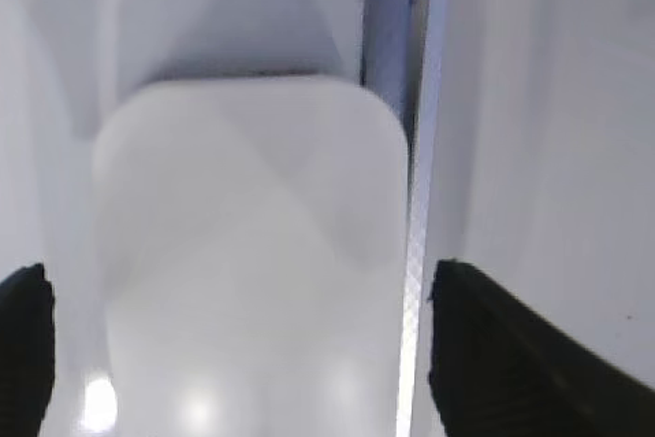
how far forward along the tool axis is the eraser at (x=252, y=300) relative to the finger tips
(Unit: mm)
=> 12
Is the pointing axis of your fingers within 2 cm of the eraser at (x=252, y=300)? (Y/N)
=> Y
